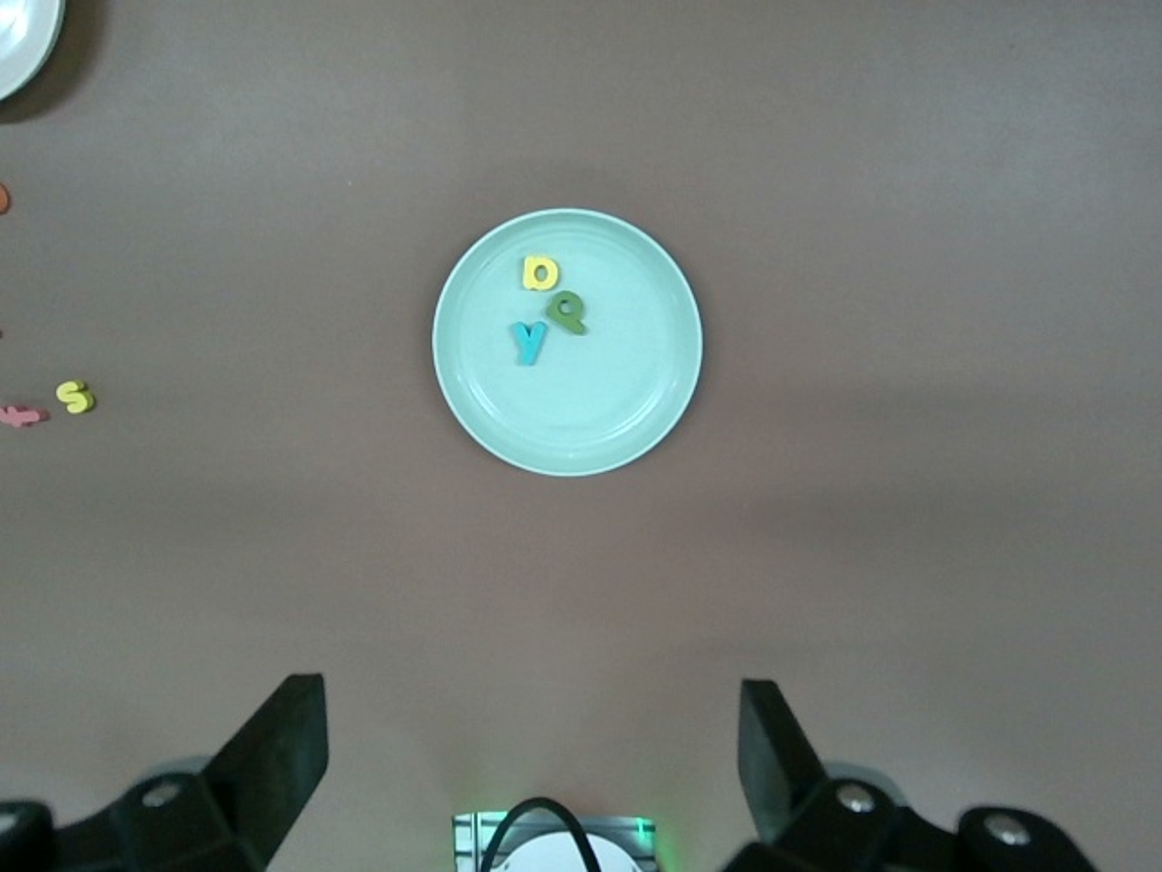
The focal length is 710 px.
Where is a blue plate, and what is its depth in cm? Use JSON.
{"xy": [563, 382], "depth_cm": 54.9}
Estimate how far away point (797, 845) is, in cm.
9.3
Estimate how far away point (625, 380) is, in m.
0.547
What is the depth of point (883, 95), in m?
0.489
